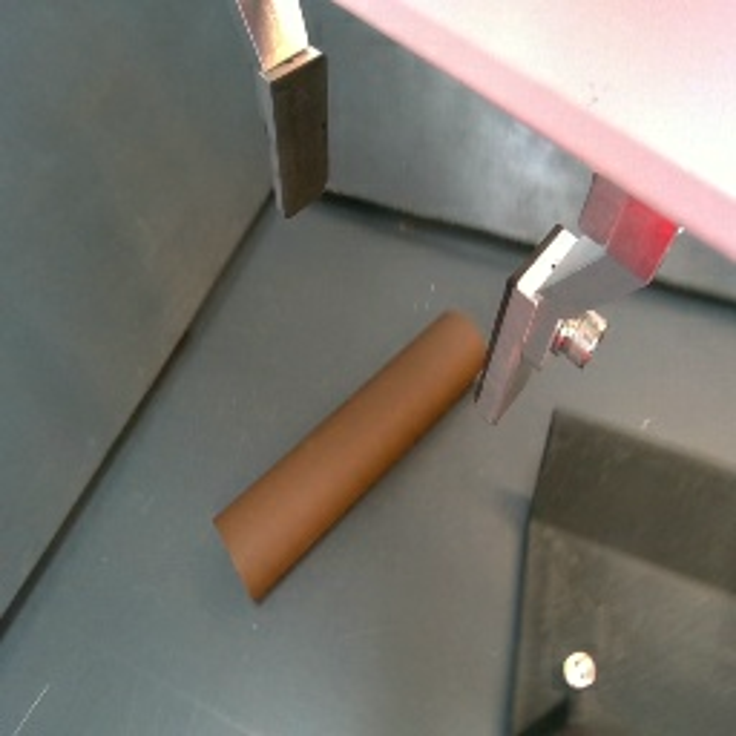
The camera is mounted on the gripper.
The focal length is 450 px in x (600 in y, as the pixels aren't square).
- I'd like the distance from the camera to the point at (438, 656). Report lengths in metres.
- ~0.187 metres
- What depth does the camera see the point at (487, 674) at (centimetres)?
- ~18.4 centimetres
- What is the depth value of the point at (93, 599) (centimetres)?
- ~20.1 centimetres
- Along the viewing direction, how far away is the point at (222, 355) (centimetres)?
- ~26.9 centimetres
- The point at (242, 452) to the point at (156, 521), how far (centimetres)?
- ~4.8 centimetres
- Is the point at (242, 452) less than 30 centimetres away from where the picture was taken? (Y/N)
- Y
